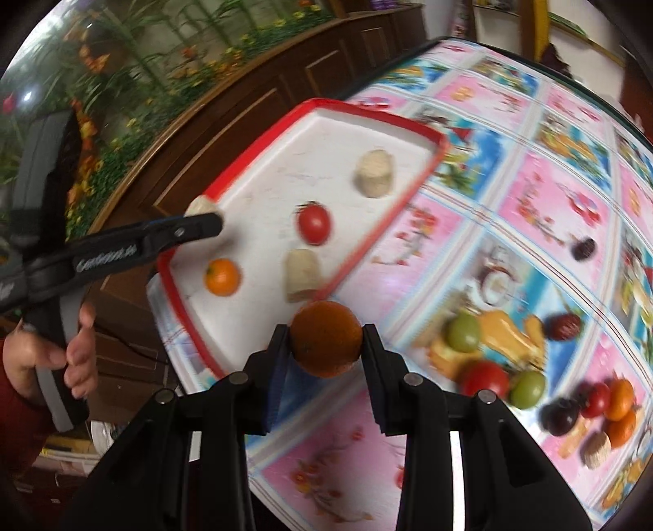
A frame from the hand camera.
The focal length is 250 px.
How wide do my fingers need to spread to hold the orange at [325, 331], in centimeters? No need to be exact. Answer in JSON. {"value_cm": 3}
How far away does the orange at [325, 331] sit from the point where this was shot, in centimeters? No need to be exact. Answer in JSON. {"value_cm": 11}
Judging by the image, how wide do you think the red tomato at [314, 220] is, in centimeters? No need to be exact. Answer in JSON. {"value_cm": 3}
How far is the red tomato at [314, 220] from where the picture was taken, in centimeters? No need to be exact. Answer in JSON. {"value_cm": 20}
